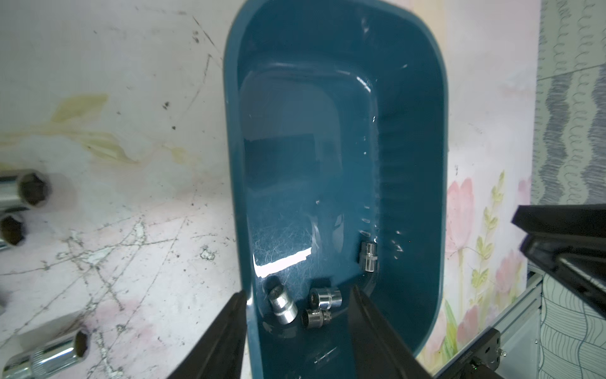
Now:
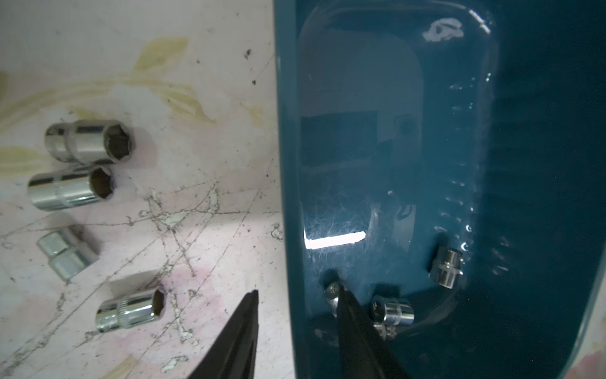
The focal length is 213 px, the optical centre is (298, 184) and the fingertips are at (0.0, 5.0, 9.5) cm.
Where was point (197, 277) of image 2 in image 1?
[125, 311]
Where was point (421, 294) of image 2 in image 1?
[350, 281]
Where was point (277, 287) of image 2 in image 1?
[210, 304]
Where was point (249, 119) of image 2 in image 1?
[172, 158]
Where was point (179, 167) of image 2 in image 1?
[102, 206]
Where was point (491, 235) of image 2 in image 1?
[389, 228]
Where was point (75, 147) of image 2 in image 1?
out of view
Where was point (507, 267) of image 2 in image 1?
[402, 249]
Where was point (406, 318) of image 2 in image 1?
[336, 301]
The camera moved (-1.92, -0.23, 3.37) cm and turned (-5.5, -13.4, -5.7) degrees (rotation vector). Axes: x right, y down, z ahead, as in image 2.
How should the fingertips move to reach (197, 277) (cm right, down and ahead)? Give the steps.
Match in image 1: (125, 311)
Lens distortion: small, but non-square pixels can throw off triangulation
Depth ~ 13.7 cm
Right of the camera ~ -6.5 cm
Down from the camera ~ 5.6 cm
From the fingertips = (right, down, depth) - fingertips = (-6.5, 5.6, 13.7) - (0.0, 5.0, 9.5) = (-6.5, 0.6, 4.2) cm
Between the fingers? no
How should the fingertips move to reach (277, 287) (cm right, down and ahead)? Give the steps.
Match in image 1: (210, 304)
Lens distortion: small
With the camera's turn undone = (210, 304) rotated by (5.5, 13.4, 5.7) degrees = (258, 266)
Parallax in y = 266 - 287 = -21 px
Pixels from centre = 266 - 184 = 82 px
Depth = (focal length * move down - pixels from centre * move ahead) / parallax = (213 * (-0.23) - 82 * 3.37) / (-21) = (-48.99 - 276.34) / (-21) = -325.33 / (-21) = 15.5 cm
Right of the camera ~ -1.6 cm
Down from the camera ~ 7.0 cm
From the fingertips = (right, down, depth) - fingertips = (-1.6, 7.0, 15.5) - (0.0, 5.0, 9.5) = (-1.6, 2.0, 6.0) cm
Between the fingers? no
